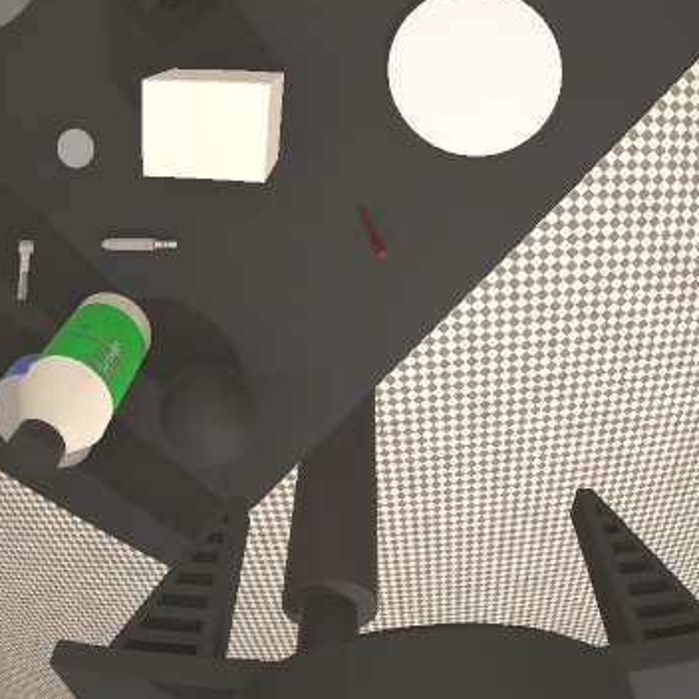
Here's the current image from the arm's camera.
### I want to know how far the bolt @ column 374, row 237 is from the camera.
346 millimeters

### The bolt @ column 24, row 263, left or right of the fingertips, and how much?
233 millimeters to the left

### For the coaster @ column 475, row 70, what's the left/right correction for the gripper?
48 millimeters to the right

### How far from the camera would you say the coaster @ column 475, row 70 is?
292 millimeters

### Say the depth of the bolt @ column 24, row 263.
353 millimeters

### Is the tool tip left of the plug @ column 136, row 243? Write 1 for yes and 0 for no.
0

